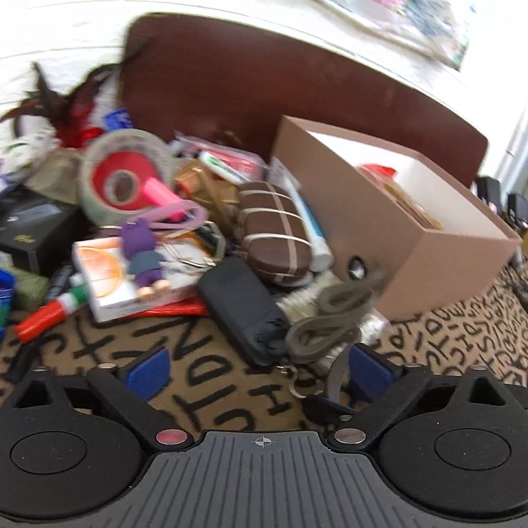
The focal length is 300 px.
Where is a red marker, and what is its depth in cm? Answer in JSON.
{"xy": [46, 319], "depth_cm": 17.1}
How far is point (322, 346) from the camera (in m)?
0.199
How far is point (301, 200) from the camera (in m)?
0.327
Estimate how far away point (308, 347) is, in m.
0.201
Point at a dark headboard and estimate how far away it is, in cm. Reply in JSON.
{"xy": [249, 81], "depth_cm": 38.1}
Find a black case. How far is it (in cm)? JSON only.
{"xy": [241, 305], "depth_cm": 21.7}
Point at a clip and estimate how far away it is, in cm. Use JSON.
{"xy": [334, 321], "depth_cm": 20.0}
